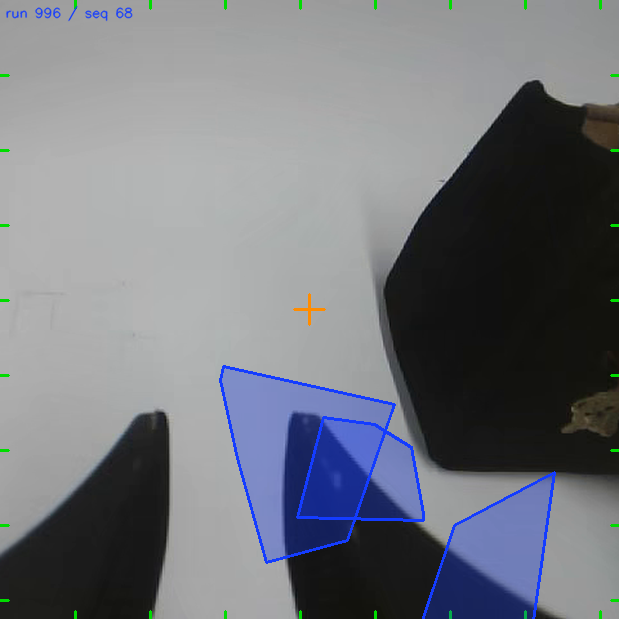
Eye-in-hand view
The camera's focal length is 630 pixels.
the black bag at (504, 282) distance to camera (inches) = 13.4
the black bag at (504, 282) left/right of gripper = right
